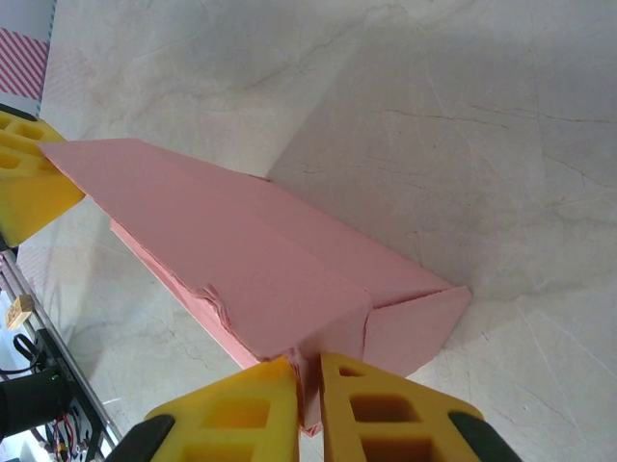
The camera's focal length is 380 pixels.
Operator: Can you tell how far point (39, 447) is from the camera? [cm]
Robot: Approx. 53.3 centimetres
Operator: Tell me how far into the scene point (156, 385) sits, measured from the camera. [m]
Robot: Approx. 0.353 metres
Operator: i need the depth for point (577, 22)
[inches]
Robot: Approx. 6.2 inches
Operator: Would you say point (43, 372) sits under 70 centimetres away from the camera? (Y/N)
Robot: Y
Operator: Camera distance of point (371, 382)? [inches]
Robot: Approx. 2.9 inches
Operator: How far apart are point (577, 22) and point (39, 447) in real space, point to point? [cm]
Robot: Approx. 73.3 centimetres
